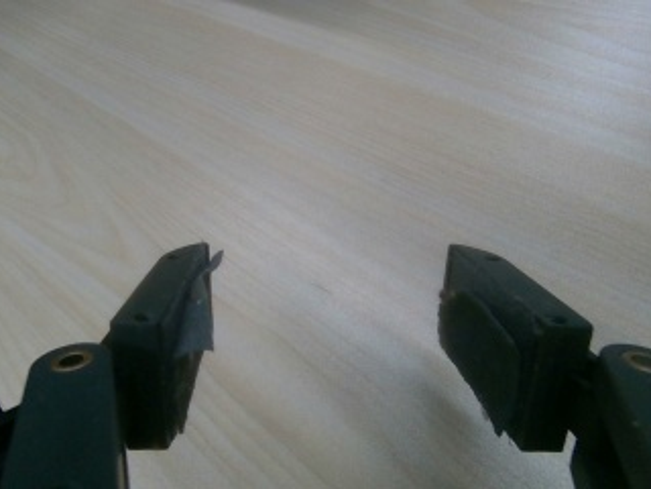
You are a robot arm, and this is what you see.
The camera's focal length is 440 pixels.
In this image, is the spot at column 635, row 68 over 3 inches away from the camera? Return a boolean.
True
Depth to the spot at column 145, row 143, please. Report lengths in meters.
Roughly 0.195 meters from the viewpoint.
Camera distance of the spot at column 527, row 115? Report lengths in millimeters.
173 millimeters from the camera.
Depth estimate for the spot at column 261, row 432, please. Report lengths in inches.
Somewhere near 4.9 inches.
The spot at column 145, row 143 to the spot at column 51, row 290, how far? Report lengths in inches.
Just about 3.0 inches.
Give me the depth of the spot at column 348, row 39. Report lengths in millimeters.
About 213 millimeters from the camera.
